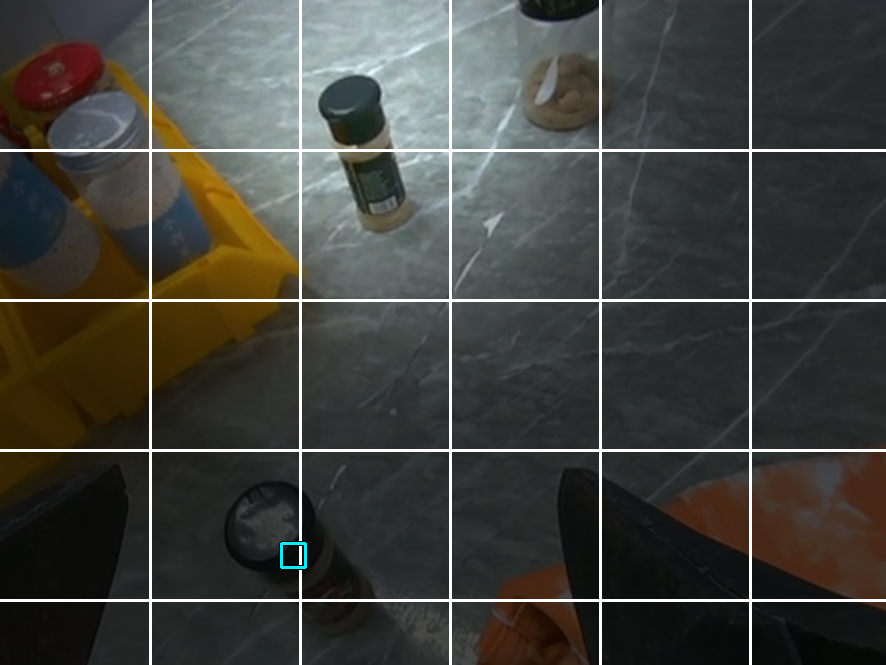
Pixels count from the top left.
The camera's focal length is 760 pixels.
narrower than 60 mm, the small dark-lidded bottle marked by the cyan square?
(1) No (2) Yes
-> 2
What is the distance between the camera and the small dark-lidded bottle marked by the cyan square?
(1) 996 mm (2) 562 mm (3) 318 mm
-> 3
